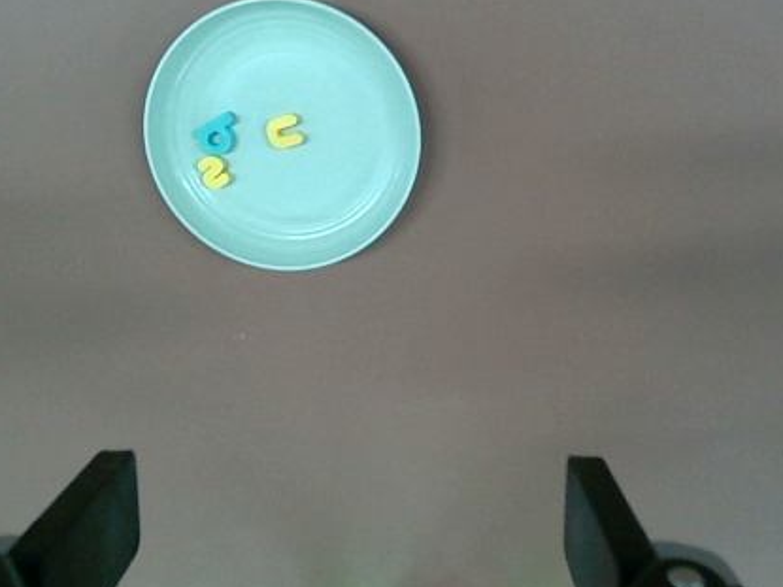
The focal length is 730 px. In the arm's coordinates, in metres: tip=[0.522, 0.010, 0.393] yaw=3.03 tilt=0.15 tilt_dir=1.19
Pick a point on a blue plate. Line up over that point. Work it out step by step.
Blue plate: pixel (302, 204)
Going straight down, the gripper lands at: (406, 155)
Offset right in the picture ~ -0.080 m
Offset up in the picture ~ -0.041 m
Picture right, in the arm's axes = (cos(yaw), sin(yaw)) = (cos(3.03), sin(3.03)) = (-0.994, 0.111)
Picture up, in the arm's axes = (-sin(yaw), cos(yaw)) = (-0.111, -0.994)
Move = offset right * picture right + offset up * picture up = -0.080 * (-0.994, 0.111) + (-0.041) * (-0.111, -0.994) = (0.084, 0.032) m
New position = tip + move = (0.522, 0.010) + (0.084, 0.032) = (0.606, 0.042) m
Length of the move = sqrt(0.084**2 + 0.032**2) = 0.090 m
Lined up to begin with (within 0.02 m)? 0.090 >= 0.02, so no
